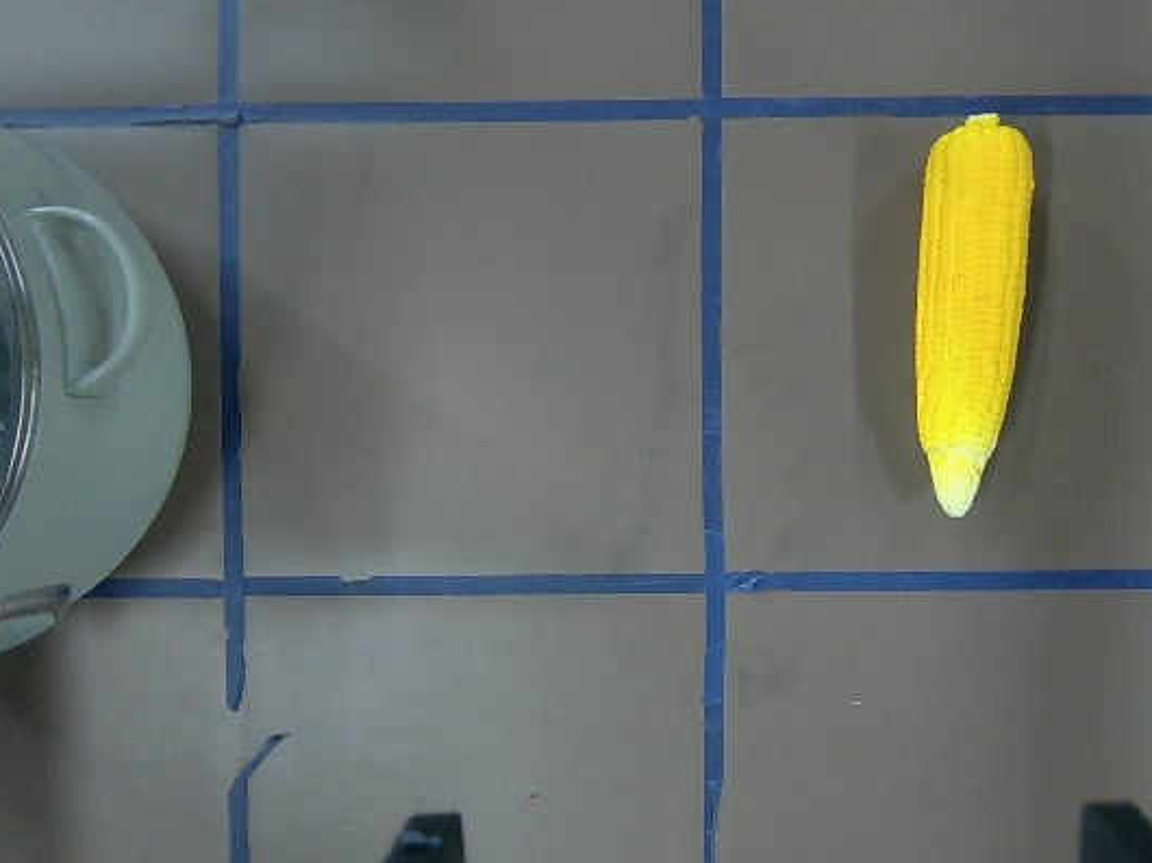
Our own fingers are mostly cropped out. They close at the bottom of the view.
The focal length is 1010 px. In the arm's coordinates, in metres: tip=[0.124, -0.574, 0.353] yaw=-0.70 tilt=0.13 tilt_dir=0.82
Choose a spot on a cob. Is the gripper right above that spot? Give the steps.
Cob: pixel (979, 181)
Where the gripper would land: (719, 601)
Offset right in the picture ~ 0.122 m
Offset up in the picture ~ 0.194 m
Picture right, in the arm's axes = (cos(yaw), sin(yaw)) = (cos(-0.70), sin(-0.70)) = (0.765, -0.644)
Picture up, in the arm's axes = (-sin(yaw), cos(yaw)) = (0.644, 0.765)
Move = offset right * picture right + offset up * picture up = 0.122 * (0.765, -0.644) + 0.194 * (0.644, 0.765) = (0.218, 0.070) m
Target = tip + move = (0.124, -0.574) + (0.218, 0.070) = (0.342, -0.504) m
Length of the move = sqrt(0.218**2 + 0.070**2) = 0.229 m
Lined up (within 0.02 m)? 0.229 >= 0.02, so no
